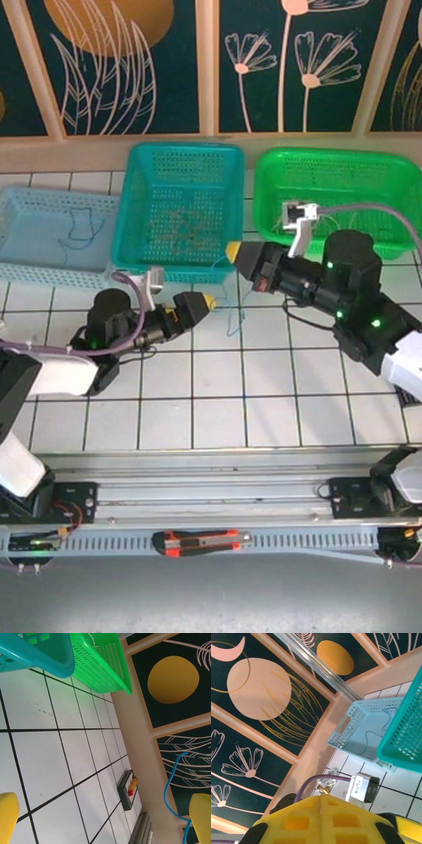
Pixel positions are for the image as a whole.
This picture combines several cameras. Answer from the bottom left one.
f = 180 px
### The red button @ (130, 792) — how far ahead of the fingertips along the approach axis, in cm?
30.6 centimetres.

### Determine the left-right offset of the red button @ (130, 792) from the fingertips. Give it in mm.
Right by 79 millimetres.

